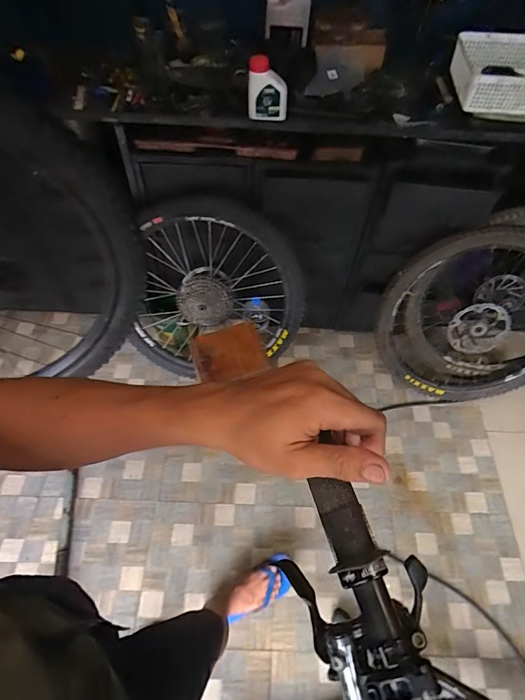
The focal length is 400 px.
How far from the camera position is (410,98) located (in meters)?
1.170

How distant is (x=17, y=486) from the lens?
1348 millimetres

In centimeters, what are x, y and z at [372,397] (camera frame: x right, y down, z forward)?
(42.6, 18.2, 155.5)

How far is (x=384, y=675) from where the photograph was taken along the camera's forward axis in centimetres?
23.6

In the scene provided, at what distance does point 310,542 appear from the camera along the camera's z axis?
50.09 inches

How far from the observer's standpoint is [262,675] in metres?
1.101

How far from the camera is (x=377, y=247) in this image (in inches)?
52.67

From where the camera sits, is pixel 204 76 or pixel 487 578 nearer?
pixel 204 76

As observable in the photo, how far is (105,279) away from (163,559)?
99.2cm

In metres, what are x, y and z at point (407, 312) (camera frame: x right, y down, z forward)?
(0.528, -0.137, 1.456)

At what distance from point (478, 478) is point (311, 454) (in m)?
1.403

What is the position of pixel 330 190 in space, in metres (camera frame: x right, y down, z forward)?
(0.205, -0.474, 1.203)

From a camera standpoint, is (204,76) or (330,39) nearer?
(204,76)

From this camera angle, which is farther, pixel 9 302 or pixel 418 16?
pixel 9 302

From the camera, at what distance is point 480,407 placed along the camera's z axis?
1.528 m

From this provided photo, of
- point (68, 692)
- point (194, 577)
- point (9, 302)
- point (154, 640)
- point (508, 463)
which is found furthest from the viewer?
point (9, 302)

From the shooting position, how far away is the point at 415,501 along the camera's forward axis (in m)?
1.367

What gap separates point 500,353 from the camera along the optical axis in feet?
5.275

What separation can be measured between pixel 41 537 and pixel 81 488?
17.5 cm

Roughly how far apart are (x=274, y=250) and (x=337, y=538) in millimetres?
1107

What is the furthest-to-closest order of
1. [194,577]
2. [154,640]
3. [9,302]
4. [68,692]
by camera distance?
[9,302] → [194,577] → [154,640] → [68,692]

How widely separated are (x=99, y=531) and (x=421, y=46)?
1757 millimetres

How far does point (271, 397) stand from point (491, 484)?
142.9cm
